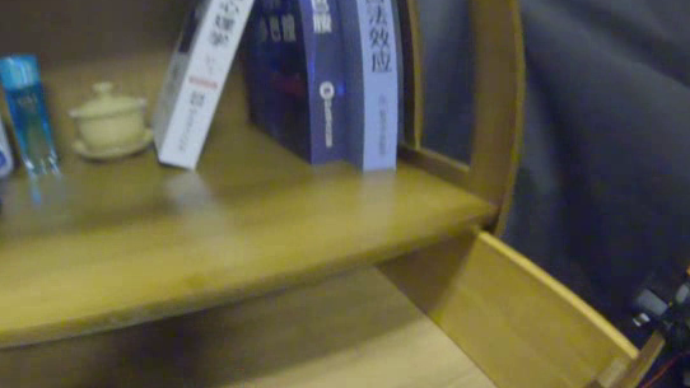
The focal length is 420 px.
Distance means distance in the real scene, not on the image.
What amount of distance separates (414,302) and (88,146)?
1.155 ft

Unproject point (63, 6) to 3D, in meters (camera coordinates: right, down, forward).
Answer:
(-0.292, -0.269, 0.361)

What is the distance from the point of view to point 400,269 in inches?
14.57

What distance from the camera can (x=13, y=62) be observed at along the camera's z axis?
287 millimetres

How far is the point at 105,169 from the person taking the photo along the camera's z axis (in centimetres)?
34.7

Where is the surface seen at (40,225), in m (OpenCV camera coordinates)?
(-0.209, 0.022, 0.232)

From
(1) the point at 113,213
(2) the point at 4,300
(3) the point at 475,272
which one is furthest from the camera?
(3) the point at 475,272

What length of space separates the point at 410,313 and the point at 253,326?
13.4 centimetres

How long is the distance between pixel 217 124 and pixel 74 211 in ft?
0.912

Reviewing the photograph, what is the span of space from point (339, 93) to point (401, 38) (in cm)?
8.1

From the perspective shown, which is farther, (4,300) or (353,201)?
(353,201)

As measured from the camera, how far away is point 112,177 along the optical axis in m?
0.328

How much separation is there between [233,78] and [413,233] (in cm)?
35.4

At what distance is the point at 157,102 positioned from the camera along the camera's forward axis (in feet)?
1.521

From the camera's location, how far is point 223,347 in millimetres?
282

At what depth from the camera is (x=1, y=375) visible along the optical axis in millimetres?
206

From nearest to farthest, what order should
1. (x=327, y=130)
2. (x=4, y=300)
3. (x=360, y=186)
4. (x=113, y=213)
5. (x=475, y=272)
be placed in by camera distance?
(x=4, y=300) → (x=113, y=213) → (x=475, y=272) → (x=360, y=186) → (x=327, y=130)

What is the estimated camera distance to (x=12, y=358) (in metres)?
0.226

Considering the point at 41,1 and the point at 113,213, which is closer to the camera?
the point at 113,213

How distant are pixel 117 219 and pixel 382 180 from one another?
0.205 m

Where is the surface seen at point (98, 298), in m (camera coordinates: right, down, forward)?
(-0.114, 0.057, 0.166)

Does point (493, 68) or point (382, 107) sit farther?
point (382, 107)

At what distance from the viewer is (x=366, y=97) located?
33.4 cm
